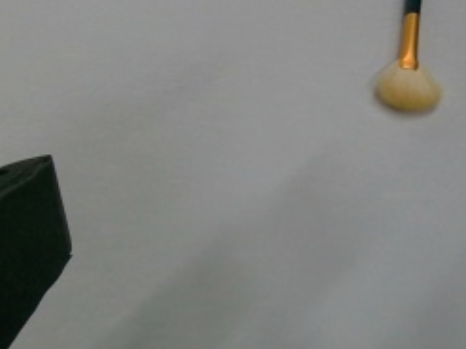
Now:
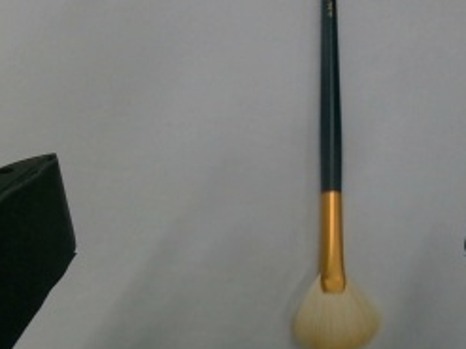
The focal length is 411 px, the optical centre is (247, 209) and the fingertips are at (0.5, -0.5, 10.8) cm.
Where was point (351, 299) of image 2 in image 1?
[422, 76]
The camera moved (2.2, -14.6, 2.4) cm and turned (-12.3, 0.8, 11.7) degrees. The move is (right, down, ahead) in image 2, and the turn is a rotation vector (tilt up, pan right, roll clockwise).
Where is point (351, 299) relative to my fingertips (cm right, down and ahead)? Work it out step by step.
In image 1: (422, 76)
Lens distortion: small
Corrected for the turn = (422, 76) rotated by (12.3, -0.8, -11.7) degrees = (391, -66)
Shift in y = -66 − 299 = -365 px
Pixels from centre = -66 − 209 = -275 px
Depth = (focal length × move down − pixels from centre × move ahead) / shift = (411 × (-14.6) − (-275) × 2.4) / (-365) = (-6000.6 − (-660)) / (-365) = -5340.6 / (-365) = 14.6 cm
Right of the camera = (x − centre x) × depth / focal length = (351 − 247) × 14.6 / 411 = 3.7 cm
Down from the camera = (y − centre y) × depth / focal length = (299 − 209) × 14.6 / 411 = 3.2 cm
From the fingertips = (right, down, depth) − fingertips = (3.7, 3.2, 14.6) − (0.5, -0.5, 10.8) = (3.2, 3.7, 3.8) cm
Would closing now pinch that exact spot? no
